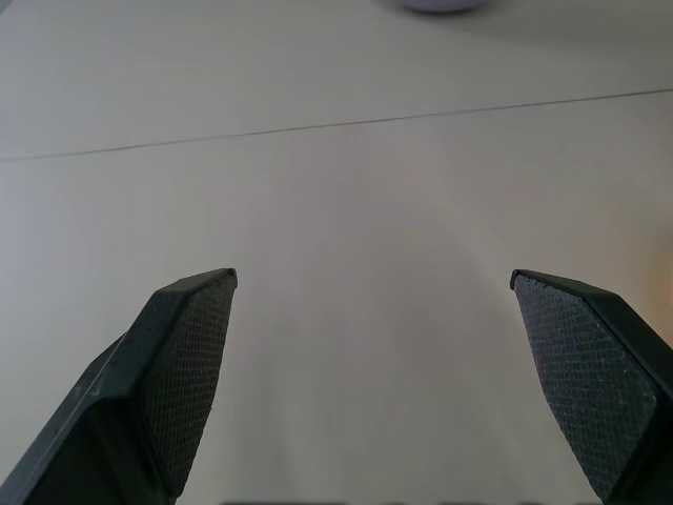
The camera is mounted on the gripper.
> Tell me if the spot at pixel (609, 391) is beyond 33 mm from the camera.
yep
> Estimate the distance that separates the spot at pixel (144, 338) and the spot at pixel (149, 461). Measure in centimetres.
roughly 1.8 cm
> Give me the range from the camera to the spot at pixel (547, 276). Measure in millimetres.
roughly 93 mm
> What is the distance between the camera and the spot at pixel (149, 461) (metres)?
roughly 0.061 m
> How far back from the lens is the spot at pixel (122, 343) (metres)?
roughly 0.064 m
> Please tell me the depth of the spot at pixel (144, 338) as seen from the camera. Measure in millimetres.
roughly 64 mm
